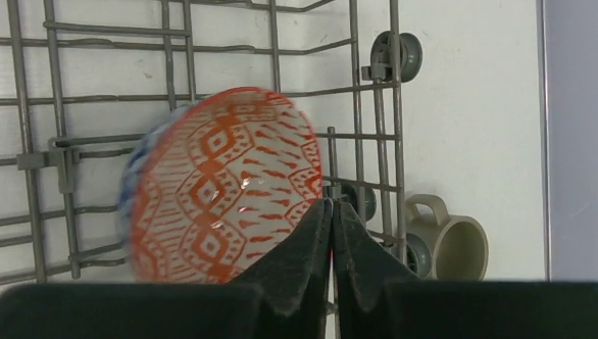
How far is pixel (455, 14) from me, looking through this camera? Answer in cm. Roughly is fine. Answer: around 39 cm
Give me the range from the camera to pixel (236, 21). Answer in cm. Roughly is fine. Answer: around 28 cm
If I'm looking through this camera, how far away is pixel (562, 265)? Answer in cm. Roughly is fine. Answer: around 55 cm
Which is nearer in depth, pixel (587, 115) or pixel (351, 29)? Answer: pixel (351, 29)
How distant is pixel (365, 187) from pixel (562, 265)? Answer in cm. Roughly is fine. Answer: around 42 cm
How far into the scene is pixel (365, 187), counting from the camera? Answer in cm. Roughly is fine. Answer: around 28 cm
